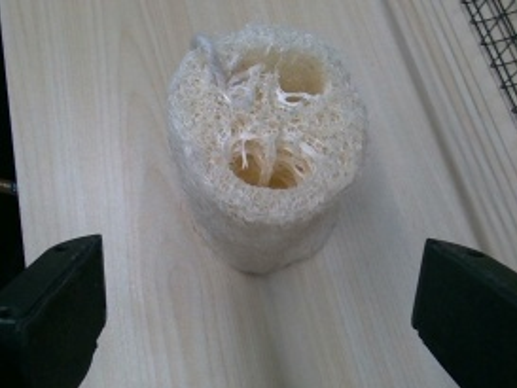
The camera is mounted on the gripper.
Input: gripper aperture needed for the loofah? Tell me briefly.
Output: Somewhere near 5 cm.
